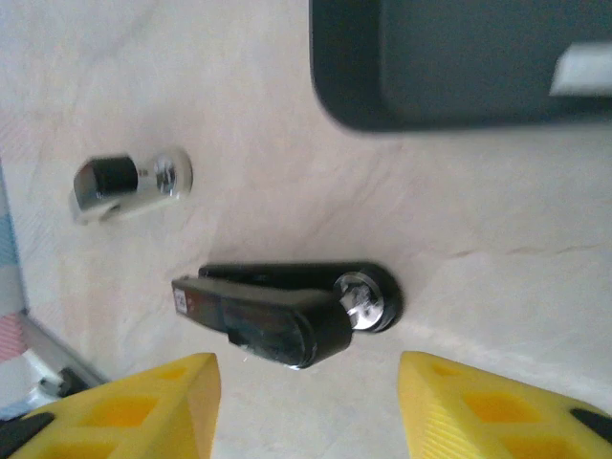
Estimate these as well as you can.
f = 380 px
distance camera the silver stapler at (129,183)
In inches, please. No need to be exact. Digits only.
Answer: 10
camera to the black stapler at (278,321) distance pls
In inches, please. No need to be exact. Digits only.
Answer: 6
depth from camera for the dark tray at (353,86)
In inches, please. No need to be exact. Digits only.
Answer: 6
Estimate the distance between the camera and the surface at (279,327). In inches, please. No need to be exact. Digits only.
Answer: 6
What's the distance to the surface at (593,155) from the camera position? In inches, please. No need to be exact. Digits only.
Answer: 5
